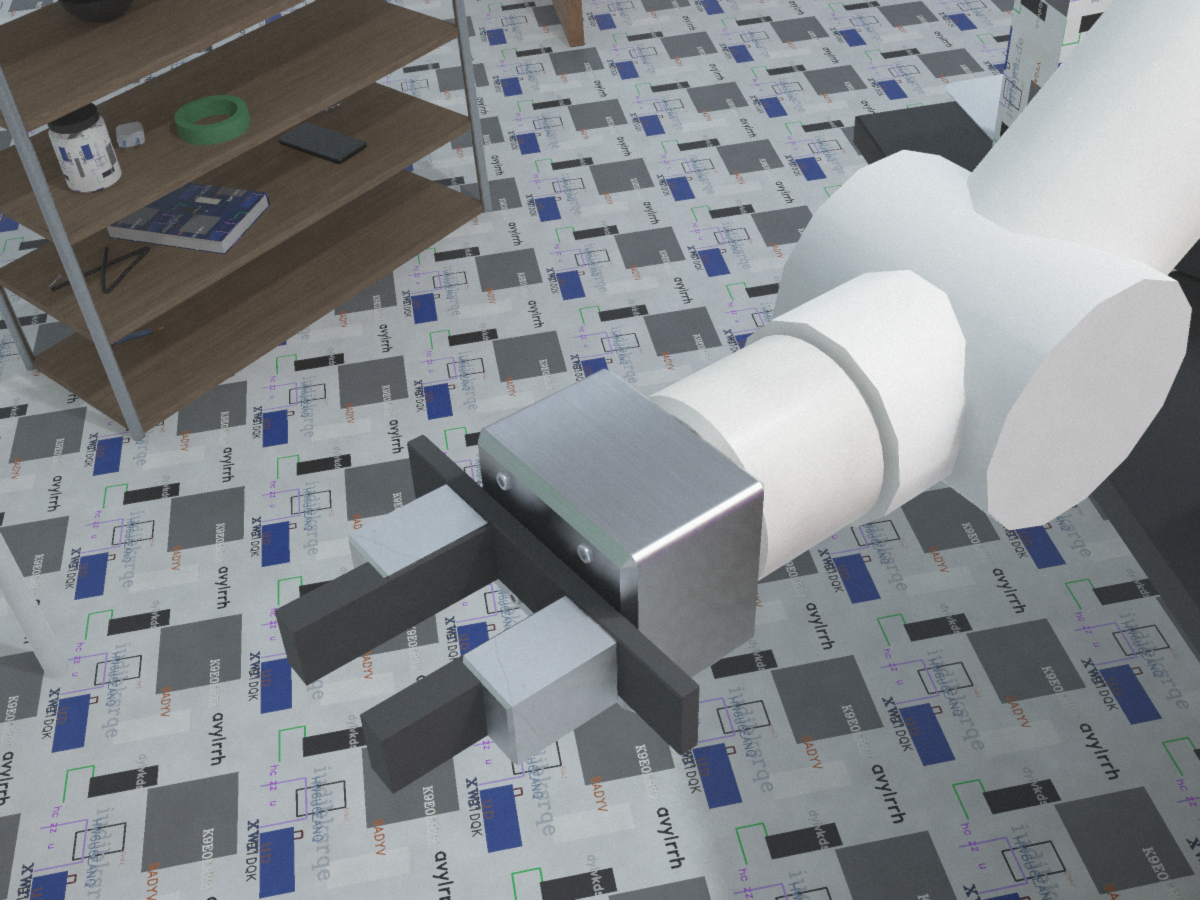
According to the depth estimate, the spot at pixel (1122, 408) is 1.3 ft from the camera.
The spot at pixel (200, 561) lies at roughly 5.7 ft from the camera.
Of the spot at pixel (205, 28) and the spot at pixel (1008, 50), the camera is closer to the spot at pixel (1008, 50).
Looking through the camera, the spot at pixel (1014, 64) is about 3.3 ft away.
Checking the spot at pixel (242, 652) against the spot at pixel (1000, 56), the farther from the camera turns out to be the spot at pixel (1000, 56).
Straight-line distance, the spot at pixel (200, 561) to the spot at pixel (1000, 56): 6.1 ft.
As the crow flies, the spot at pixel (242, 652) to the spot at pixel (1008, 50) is 3.6 ft.
